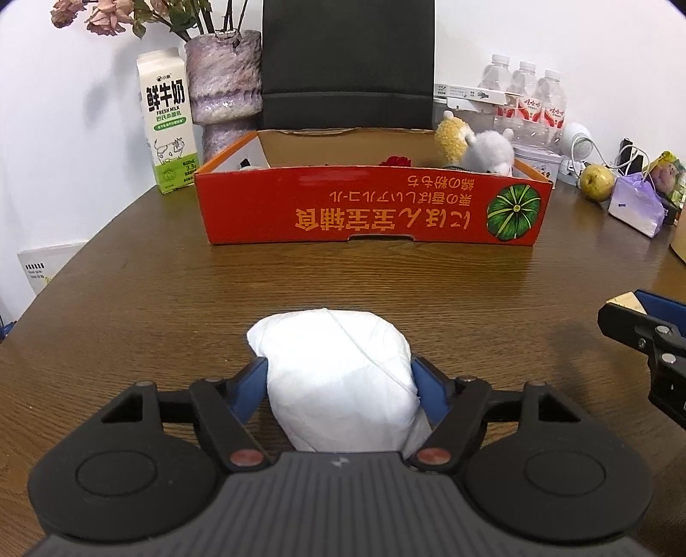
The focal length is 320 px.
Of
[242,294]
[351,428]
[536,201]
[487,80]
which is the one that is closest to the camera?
[351,428]

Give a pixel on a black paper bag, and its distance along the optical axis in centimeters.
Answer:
(347, 64), 38.1 centimeters

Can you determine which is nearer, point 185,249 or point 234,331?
point 234,331

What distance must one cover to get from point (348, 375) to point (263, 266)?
0.497 feet

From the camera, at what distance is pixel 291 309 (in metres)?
0.213

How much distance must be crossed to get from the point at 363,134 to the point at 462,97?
169 mm

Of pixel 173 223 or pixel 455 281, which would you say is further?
pixel 173 223

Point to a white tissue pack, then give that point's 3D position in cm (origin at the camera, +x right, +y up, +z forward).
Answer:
(339,377), at (-0.1, -3.9, 13.1)

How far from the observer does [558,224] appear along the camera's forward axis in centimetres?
33.3

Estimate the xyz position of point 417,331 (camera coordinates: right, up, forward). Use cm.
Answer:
(4.8, -2.9, 19.5)

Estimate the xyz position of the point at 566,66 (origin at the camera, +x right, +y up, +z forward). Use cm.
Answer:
(46.6, 45.4, 41.6)

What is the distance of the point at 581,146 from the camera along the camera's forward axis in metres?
0.458

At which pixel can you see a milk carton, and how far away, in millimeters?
(167,124), 379 millimeters

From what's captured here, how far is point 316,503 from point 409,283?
20.0cm

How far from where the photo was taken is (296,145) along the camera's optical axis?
1.430 ft

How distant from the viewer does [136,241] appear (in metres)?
0.305

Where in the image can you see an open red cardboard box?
(365, 210)

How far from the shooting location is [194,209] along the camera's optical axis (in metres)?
0.365

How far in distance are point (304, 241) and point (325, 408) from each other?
18.7 cm

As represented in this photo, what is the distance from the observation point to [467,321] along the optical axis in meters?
0.201

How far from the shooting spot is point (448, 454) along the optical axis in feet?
0.197
